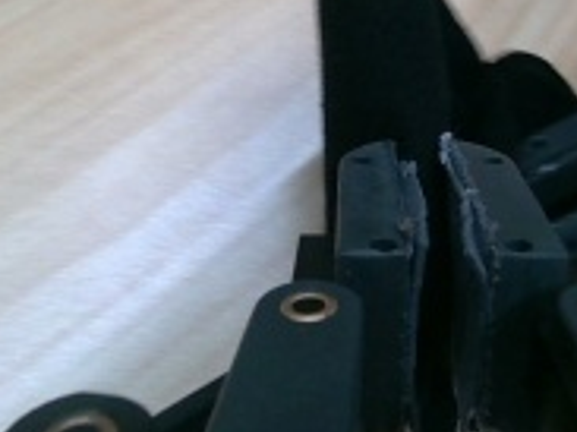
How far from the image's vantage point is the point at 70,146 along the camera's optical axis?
16.6 cm

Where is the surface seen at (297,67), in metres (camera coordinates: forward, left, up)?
(0.183, -0.003, 0.040)

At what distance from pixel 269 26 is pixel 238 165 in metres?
0.046

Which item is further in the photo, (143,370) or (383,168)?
(143,370)

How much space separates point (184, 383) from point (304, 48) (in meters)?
0.093

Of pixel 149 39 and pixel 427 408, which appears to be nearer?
pixel 427 408

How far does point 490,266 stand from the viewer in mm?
75

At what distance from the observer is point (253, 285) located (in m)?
0.154

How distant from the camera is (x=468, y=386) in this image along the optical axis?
0.082m

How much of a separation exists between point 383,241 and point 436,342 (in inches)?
0.78

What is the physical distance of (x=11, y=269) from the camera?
0.498 ft

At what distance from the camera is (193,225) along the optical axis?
0.160 m

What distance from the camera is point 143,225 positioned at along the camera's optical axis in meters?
0.159

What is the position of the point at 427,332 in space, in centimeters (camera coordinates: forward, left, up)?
(9.0, -1.8, -1.5)

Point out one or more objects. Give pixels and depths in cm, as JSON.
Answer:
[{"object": "sock", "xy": [379, 20], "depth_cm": 10.7}]

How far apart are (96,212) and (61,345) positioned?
3.0 centimetres

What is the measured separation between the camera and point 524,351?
76 millimetres

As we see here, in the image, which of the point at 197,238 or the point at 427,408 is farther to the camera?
the point at 197,238
